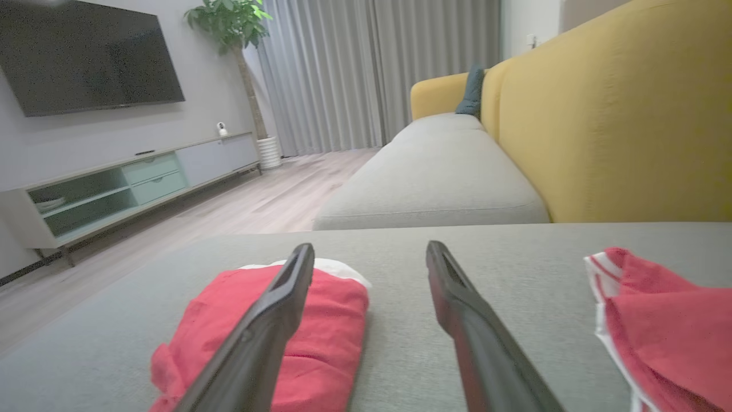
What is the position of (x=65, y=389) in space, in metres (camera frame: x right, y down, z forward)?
(-0.308, 0.165, 0.269)

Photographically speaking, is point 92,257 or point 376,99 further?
point 376,99

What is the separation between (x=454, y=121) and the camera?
1918 millimetres

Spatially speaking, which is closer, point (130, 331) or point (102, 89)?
point (130, 331)

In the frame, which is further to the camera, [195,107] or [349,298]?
[195,107]

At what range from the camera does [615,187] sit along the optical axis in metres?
0.47

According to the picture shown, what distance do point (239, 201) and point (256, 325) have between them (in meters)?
2.55

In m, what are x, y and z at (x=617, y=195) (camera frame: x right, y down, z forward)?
(0.430, -0.056, 0.470)

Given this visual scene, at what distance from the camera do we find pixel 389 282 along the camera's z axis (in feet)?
1.05

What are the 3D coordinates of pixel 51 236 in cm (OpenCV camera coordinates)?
(-178.4, 4.0, 151.1)

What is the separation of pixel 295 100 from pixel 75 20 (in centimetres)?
242.6

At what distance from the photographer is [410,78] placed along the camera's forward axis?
3485 mm

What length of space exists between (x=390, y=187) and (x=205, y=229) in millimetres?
1570

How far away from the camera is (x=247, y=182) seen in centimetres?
311.3

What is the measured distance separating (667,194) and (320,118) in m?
4.02

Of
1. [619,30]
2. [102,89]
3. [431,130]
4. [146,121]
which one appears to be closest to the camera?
[619,30]

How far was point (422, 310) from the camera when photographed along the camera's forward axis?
272 mm

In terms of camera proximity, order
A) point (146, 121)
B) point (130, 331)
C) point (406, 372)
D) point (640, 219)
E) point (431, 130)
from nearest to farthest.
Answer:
point (406, 372) → point (130, 331) → point (640, 219) → point (431, 130) → point (146, 121)

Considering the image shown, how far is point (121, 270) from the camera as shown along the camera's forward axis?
1.47 metres

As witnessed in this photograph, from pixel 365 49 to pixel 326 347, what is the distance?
399.7 centimetres

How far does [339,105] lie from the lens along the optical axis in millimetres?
3835

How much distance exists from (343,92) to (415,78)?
950 millimetres

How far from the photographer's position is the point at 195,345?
212mm
